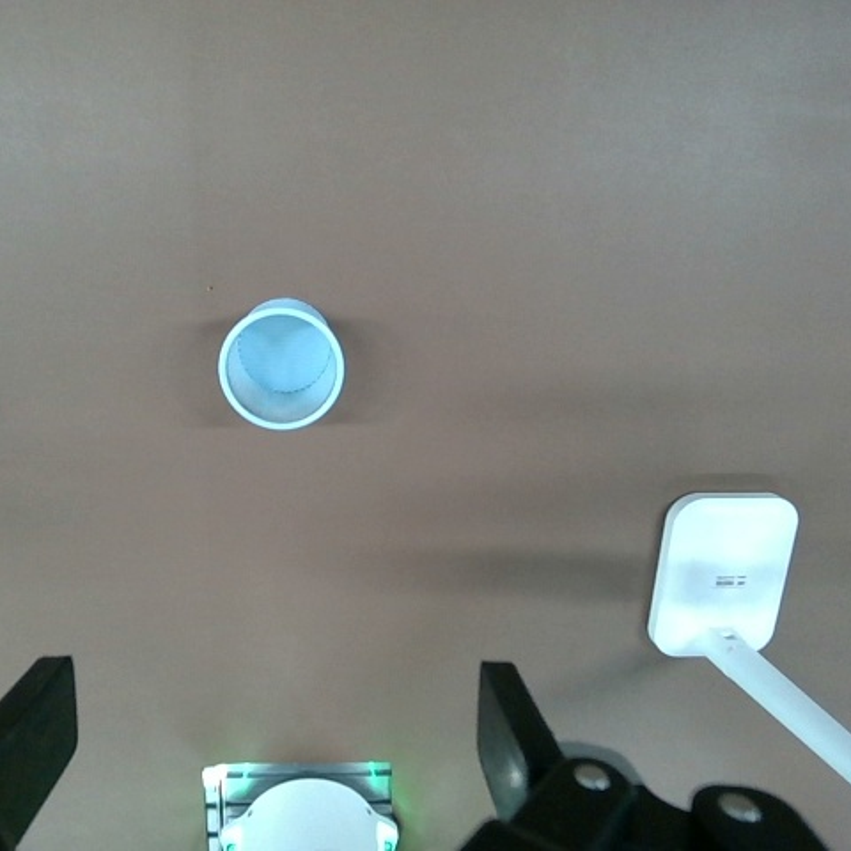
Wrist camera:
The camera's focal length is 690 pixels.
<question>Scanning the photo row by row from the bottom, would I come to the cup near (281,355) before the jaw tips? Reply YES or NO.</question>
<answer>NO</answer>
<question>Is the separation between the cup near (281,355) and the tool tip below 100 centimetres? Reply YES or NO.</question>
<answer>YES</answer>
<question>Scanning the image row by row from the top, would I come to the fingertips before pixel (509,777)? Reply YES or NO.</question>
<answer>YES</answer>
